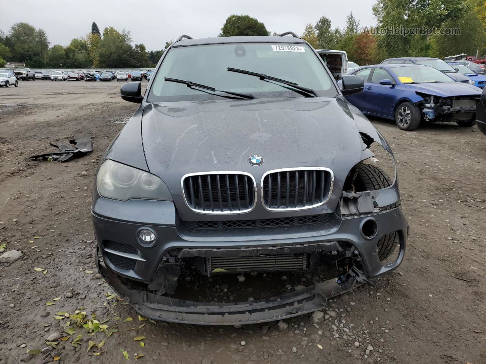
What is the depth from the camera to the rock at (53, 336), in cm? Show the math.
Opposite edges: (46, 340), (61, 334)
True size across the line of sight ≈ 9.6 cm
Size in pixels = √((61 - 46)² + (340 - 334)²) = 16 px
Focal length ≈ 380 px
Distance = focal length · true size / size in pixels = 380 · 9.6 / 16 = 228.0 cm
